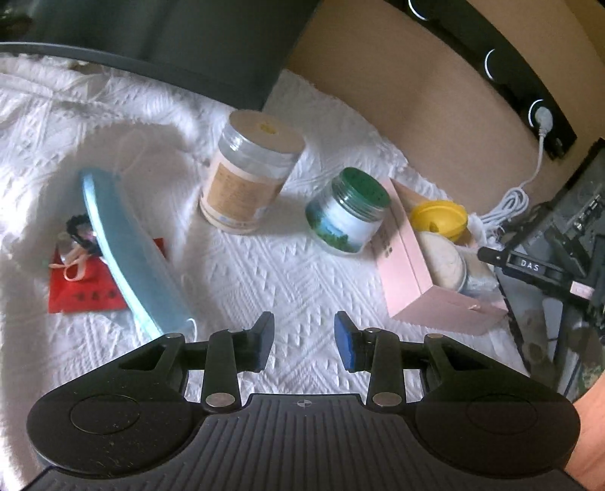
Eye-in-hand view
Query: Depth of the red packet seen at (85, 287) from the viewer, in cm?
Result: 15.9 cm
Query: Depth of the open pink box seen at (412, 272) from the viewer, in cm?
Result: 29.1 cm
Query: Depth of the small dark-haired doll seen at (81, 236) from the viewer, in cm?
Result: 17.4 cm
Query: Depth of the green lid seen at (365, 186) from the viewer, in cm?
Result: 29.7 cm
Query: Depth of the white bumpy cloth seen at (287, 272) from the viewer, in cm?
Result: 27.7 cm
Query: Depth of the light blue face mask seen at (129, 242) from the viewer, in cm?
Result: 18.6 cm
